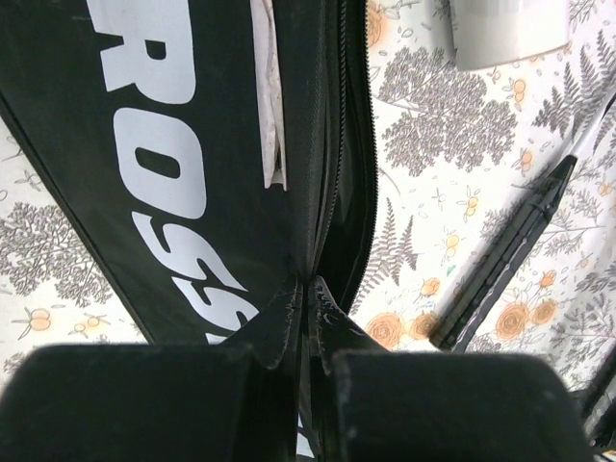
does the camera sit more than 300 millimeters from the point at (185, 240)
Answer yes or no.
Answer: no
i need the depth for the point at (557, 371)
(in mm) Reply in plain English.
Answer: 425 millimeters from the camera.
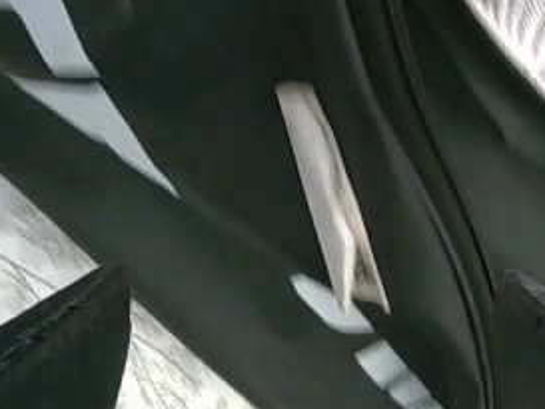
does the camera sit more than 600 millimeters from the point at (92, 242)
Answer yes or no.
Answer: no
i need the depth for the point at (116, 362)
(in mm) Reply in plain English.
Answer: 139 millimeters from the camera.
